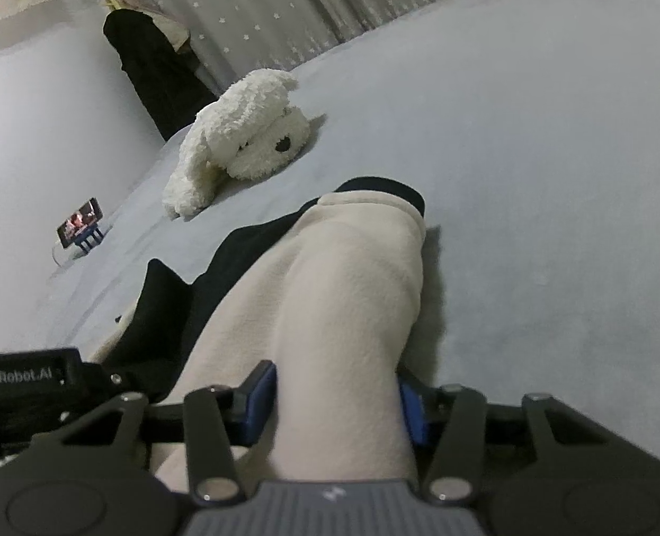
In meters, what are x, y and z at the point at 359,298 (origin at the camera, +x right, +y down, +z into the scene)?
(0.009, 0.010, 0.124)

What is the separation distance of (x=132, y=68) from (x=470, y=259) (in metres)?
2.55

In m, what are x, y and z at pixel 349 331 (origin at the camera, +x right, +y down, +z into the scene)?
(0.006, 0.018, 0.113)

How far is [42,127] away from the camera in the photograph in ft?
4.94

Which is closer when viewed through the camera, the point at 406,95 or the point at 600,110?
the point at 600,110

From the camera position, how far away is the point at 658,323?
10.3 cm

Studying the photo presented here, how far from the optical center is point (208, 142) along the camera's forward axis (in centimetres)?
43.1

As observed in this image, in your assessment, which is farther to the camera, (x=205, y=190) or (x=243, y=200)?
(x=205, y=190)

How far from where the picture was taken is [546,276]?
0.15 m

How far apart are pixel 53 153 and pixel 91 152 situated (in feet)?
0.76

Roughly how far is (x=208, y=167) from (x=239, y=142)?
0.218 feet

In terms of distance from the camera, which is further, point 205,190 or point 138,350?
point 205,190

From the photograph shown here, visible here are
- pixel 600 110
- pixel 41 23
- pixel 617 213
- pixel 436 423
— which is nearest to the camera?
pixel 436 423

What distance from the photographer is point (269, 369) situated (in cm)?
11.1

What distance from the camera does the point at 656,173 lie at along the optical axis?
0.15m

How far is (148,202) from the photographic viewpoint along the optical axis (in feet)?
2.68

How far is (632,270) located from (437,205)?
125 millimetres

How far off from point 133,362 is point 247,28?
238.4 cm

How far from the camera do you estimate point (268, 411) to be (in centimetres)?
10.1

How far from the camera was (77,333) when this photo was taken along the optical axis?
43.2cm

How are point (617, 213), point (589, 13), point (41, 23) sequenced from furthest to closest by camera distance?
point (41, 23)
point (589, 13)
point (617, 213)

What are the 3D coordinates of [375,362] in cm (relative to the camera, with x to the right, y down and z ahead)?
(1.3, 2.6, 10.5)

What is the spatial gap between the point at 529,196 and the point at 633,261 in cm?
7.5
